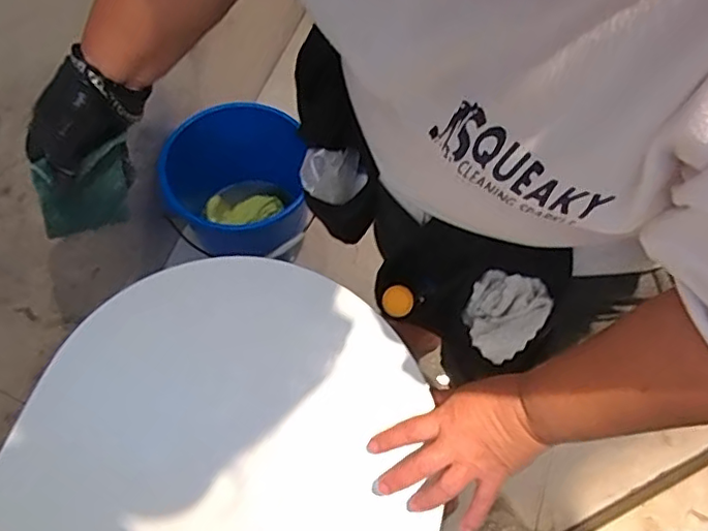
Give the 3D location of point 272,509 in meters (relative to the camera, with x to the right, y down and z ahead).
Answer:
(-0.067, 0.202, 0.488)

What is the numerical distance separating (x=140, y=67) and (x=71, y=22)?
13.50 inches

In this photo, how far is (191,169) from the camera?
1.061m

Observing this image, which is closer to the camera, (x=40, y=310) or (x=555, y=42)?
(x=555, y=42)

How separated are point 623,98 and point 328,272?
1.047 metres

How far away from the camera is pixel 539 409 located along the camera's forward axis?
43.2cm

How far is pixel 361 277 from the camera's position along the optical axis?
4.233 feet

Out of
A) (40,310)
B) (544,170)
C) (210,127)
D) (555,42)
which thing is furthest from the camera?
(210,127)

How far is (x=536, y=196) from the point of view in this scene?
11.72 inches

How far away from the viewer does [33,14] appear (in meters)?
0.659

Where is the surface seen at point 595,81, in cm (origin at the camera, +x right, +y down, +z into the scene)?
(9.6, -7.3, 23.3)

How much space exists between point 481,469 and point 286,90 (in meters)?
1.273

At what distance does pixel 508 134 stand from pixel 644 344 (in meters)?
0.183

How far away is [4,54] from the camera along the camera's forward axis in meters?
0.638

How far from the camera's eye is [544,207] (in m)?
0.305

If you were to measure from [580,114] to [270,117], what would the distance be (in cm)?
95.9

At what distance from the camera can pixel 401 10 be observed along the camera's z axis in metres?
0.281

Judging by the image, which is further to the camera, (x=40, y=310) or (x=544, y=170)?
(x=40, y=310)

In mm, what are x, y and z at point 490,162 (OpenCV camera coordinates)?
(70, -53, 301)

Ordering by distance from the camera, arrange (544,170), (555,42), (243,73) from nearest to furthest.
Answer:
(555,42), (544,170), (243,73)

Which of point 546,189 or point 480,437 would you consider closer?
point 546,189

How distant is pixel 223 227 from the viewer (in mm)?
1048
